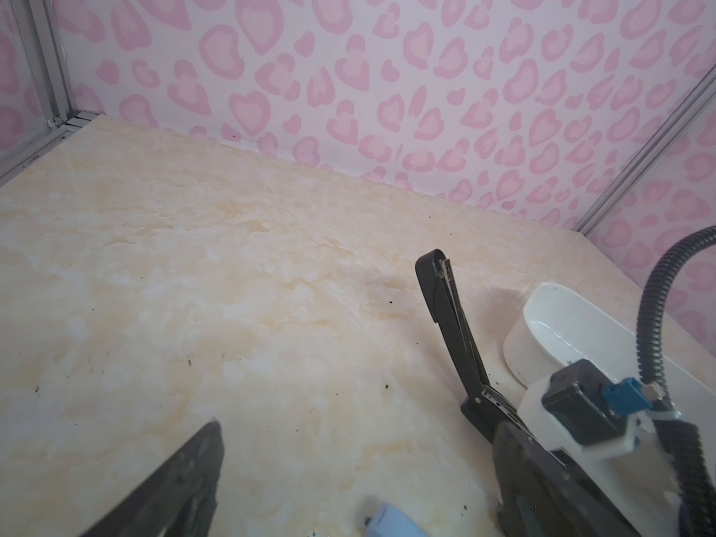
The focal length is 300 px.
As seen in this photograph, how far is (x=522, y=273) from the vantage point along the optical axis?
56.0 centimetres

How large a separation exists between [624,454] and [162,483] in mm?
210

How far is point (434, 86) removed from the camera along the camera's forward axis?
58.1 centimetres

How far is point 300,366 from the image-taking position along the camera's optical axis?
287 mm

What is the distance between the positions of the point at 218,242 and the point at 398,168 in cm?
44.2

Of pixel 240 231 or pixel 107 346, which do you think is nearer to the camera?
pixel 107 346

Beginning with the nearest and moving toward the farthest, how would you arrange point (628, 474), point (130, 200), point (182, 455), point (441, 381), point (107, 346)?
point (182, 455)
point (628, 474)
point (107, 346)
point (441, 381)
point (130, 200)

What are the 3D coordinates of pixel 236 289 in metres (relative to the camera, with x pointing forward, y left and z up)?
(0.327, 0.133, -0.022)

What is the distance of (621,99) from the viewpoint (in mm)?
654

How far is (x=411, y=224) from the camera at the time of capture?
561mm

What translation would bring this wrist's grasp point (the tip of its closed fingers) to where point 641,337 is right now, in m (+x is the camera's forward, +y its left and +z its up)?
(0.067, -0.153, 0.016)

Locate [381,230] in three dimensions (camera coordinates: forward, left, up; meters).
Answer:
(0.512, -0.039, 0.061)

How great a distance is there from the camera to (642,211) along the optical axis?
29.51 inches

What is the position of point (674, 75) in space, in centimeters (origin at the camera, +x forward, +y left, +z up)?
(63.9, -66.8, 38.1)

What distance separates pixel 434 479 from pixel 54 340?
0.33 meters

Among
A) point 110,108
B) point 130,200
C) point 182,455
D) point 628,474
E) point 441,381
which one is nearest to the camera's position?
point 182,455

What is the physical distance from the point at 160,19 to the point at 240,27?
0.384ft

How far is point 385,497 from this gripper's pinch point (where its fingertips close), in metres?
0.18

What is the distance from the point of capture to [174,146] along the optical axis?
492 millimetres

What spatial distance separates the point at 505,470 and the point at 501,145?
0.73 metres

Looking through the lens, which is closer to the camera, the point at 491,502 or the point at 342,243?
the point at 491,502

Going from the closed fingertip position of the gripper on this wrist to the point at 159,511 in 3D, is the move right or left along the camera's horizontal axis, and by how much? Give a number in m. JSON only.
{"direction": "left", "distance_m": 0.042}

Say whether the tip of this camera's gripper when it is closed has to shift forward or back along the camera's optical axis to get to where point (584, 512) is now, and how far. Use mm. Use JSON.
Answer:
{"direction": "back", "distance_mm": 34}

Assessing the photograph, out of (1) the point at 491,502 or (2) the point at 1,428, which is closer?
(2) the point at 1,428

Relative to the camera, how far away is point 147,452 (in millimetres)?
206

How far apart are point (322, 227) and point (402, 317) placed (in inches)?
7.12

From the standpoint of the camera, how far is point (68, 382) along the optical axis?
0.719 feet
